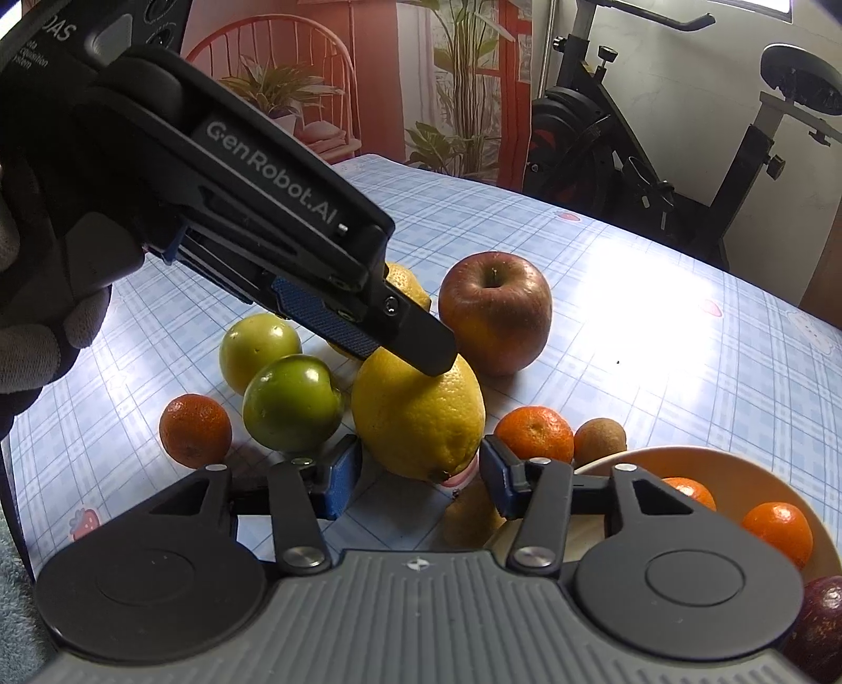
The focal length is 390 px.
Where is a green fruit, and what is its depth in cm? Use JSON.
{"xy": [293, 407], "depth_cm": 15.5}
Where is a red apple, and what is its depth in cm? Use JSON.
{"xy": [495, 300], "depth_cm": 18.1}
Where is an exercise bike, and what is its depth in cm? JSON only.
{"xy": [589, 164], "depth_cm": 92.2}
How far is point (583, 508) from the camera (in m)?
0.085
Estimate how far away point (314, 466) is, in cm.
9.7
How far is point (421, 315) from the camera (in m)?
0.123
